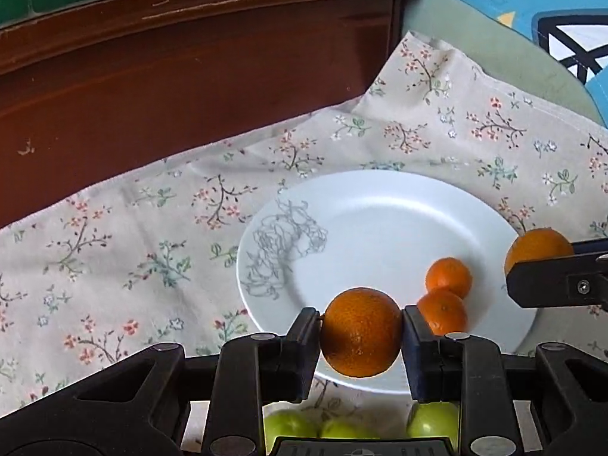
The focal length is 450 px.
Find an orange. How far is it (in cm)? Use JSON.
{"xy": [361, 332], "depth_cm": 13.8}
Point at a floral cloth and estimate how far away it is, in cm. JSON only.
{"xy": [126, 265], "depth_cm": 28.5}
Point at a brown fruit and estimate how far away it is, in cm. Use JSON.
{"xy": [540, 244], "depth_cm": 17.7}
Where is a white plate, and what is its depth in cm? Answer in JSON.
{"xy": [338, 232], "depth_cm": 33.0}
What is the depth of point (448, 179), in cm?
39.3
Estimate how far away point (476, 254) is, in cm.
32.2
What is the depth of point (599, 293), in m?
0.131
